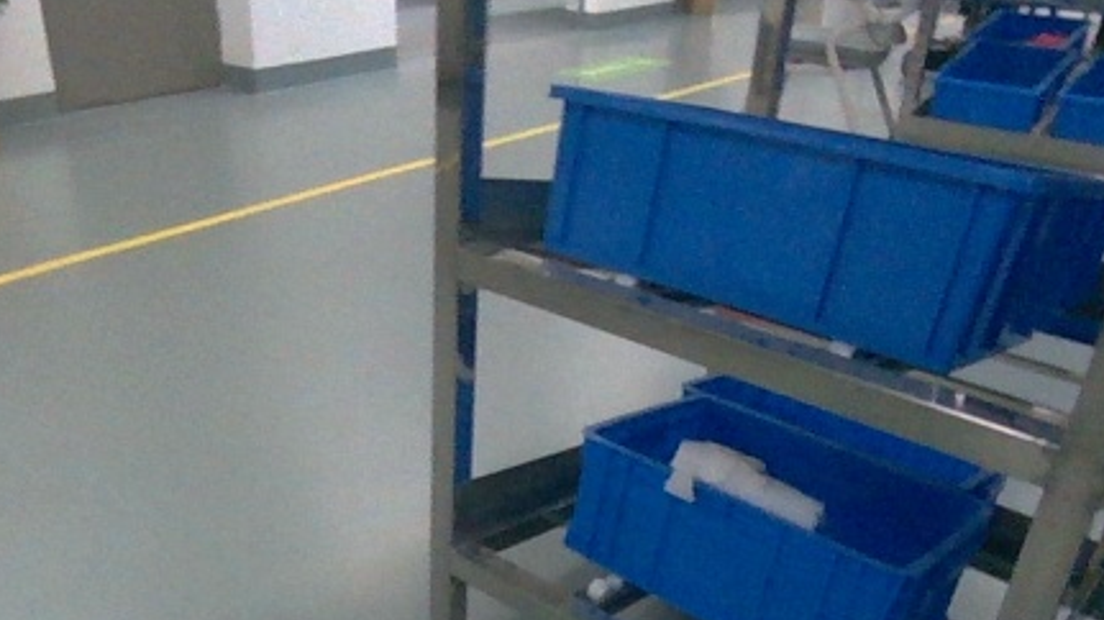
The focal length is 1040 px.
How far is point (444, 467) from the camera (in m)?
1.288
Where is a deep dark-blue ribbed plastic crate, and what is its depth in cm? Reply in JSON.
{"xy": [923, 257], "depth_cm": 86.7}
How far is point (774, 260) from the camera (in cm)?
95.3
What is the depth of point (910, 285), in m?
0.878
